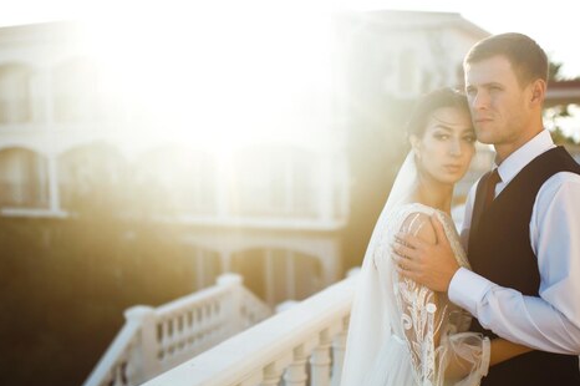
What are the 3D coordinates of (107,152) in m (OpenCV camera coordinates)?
(-5.58, -1.24, 18.28)

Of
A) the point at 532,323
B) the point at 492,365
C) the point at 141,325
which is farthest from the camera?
the point at 141,325

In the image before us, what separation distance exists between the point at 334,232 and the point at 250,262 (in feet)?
13.0

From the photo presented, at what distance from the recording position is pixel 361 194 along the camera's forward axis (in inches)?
775

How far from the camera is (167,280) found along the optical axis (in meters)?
15.0

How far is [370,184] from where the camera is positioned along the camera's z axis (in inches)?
759

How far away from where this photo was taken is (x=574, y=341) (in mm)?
1645

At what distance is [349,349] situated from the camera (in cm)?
239

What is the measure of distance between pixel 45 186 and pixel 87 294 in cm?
1318

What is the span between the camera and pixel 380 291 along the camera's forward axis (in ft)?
7.53

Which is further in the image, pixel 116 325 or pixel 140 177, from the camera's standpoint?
pixel 140 177

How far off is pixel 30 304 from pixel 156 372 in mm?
6426

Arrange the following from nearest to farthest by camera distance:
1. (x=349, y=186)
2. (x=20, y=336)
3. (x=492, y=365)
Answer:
1. (x=492, y=365)
2. (x=20, y=336)
3. (x=349, y=186)

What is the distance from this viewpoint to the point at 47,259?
14386 millimetres

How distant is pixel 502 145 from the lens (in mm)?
1978

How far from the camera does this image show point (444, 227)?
6.44ft

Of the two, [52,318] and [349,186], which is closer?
[52,318]

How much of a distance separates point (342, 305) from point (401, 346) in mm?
892

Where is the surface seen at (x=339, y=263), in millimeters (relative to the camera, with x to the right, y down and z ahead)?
(1717, 2450, 20627)

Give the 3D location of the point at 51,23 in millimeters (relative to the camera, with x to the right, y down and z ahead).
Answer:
(-9035, -6444, 22690)

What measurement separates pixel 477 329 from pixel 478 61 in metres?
0.91

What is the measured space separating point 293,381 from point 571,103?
22.0 metres

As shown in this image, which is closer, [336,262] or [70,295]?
[70,295]
